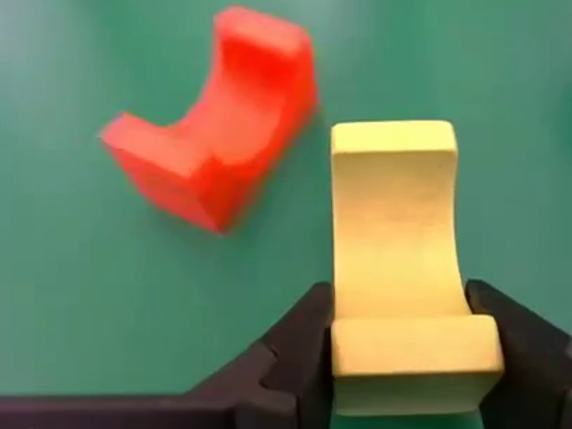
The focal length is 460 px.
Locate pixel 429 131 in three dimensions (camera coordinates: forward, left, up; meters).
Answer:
(0.101, -0.033, 0.019)

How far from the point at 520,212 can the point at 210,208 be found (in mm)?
94

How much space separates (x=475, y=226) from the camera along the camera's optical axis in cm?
13.3

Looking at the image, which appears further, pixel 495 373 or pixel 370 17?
pixel 370 17

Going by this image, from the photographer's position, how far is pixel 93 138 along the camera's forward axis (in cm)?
18.0

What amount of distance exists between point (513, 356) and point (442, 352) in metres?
0.012

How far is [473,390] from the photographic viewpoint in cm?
8.0

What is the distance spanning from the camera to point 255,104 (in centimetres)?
14.7

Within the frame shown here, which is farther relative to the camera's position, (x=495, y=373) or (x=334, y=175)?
(x=334, y=175)

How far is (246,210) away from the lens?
15.0cm

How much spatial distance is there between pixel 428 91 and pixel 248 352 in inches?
5.03

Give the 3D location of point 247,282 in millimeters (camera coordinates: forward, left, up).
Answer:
(137, 11, -20)

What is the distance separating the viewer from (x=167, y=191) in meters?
0.137

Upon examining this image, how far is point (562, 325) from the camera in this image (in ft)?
0.369

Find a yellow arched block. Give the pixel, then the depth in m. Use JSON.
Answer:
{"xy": [397, 248], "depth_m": 0.100}

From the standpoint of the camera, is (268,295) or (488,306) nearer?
(488,306)

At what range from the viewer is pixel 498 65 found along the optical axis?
6.46 inches

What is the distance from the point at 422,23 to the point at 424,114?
50 mm
